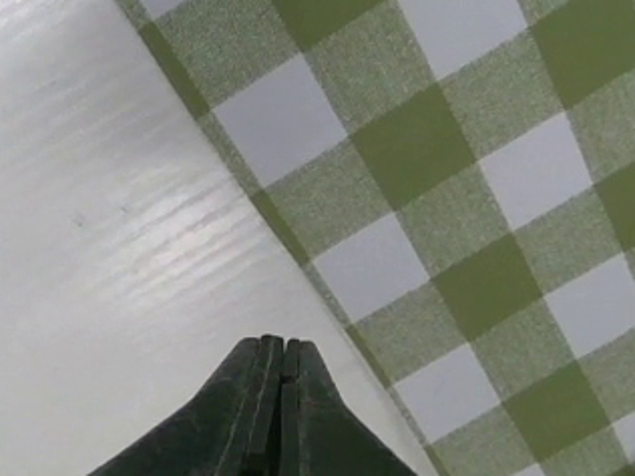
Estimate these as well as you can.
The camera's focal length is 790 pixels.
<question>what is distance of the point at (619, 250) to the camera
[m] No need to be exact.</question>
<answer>0.22 metres</answer>
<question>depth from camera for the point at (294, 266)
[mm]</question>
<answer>204 millimetres</answer>
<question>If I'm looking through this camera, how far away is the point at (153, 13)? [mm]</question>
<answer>172 millimetres</answer>
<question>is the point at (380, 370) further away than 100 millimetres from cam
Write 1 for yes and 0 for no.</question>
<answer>1</answer>
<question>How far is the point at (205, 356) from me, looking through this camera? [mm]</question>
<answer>213 millimetres</answer>
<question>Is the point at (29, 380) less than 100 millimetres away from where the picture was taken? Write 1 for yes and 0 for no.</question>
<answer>0</answer>
